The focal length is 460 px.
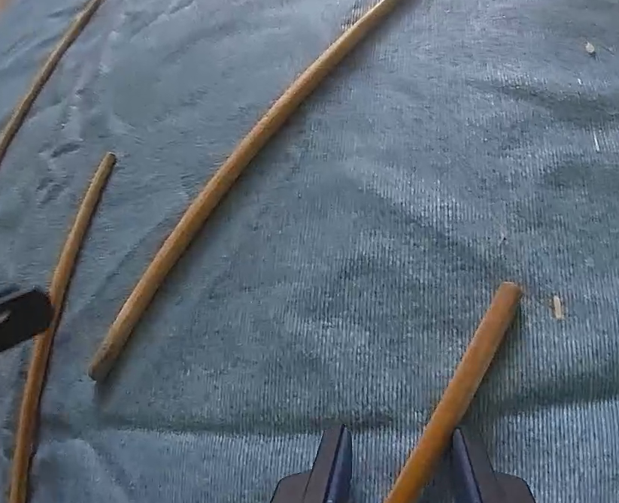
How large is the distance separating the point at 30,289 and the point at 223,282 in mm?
83

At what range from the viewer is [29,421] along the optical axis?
16.9 cm

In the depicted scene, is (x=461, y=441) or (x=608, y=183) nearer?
(x=461, y=441)

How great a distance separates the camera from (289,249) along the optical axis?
155 millimetres

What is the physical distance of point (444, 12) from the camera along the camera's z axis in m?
0.176

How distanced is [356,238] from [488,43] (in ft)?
0.321

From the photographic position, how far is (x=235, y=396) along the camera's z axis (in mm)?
142

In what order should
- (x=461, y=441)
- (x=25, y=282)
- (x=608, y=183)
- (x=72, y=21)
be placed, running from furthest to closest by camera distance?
(x=72, y=21), (x=25, y=282), (x=608, y=183), (x=461, y=441)

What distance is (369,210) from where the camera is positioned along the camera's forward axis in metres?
0.150

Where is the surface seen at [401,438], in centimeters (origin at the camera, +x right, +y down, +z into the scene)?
(2.5, 5.2, 11.9)

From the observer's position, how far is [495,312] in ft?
0.397

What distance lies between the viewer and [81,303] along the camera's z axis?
18.2cm

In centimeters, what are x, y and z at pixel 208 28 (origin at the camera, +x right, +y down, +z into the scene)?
(-5.8, -12.0, 22.4)

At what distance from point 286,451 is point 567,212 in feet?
0.375

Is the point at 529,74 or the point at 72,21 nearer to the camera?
the point at 529,74

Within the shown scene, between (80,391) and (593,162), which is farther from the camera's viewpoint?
(80,391)

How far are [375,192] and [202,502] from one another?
11.7 cm

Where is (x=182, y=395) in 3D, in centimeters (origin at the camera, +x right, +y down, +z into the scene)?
(-4.5, 4.7, 14.9)

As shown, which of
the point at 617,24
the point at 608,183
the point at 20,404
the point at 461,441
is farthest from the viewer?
the point at 20,404

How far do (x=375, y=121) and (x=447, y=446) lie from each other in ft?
0.372

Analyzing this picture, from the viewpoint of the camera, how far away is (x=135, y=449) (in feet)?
0.484

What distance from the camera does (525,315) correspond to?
0.396 feet

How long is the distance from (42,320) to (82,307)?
2.1 centimetres
